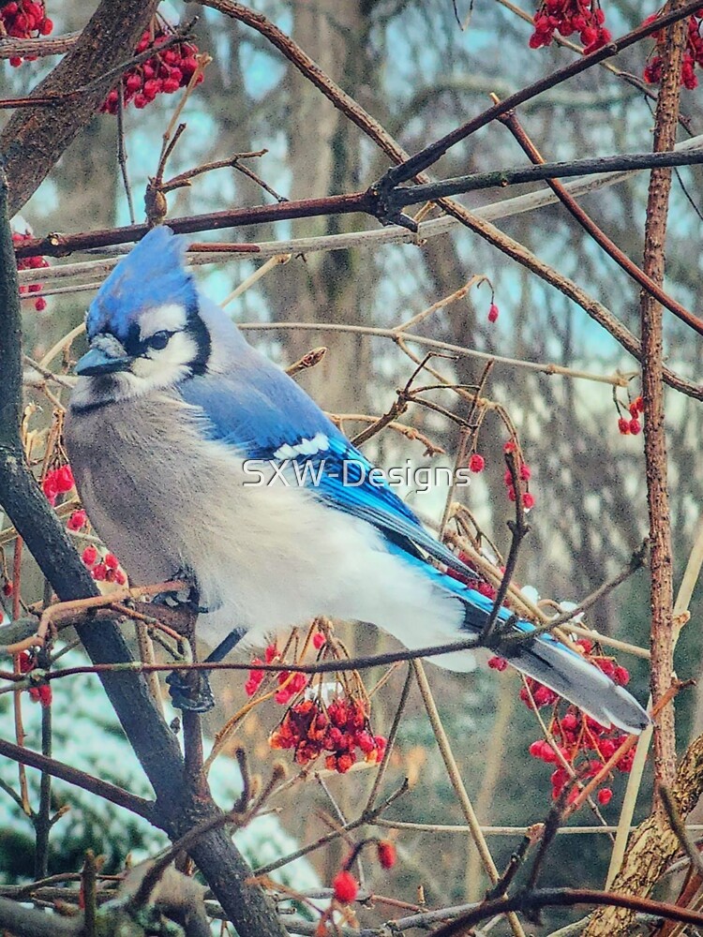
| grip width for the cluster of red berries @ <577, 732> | 3.8 cm |
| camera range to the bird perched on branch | 55.1 cm |
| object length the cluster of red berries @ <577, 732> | 6.5 cm |
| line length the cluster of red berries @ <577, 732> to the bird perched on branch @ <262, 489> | 16.4 cm |
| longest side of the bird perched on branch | 23.8 cm |
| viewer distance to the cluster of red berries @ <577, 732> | 60.7 cm |
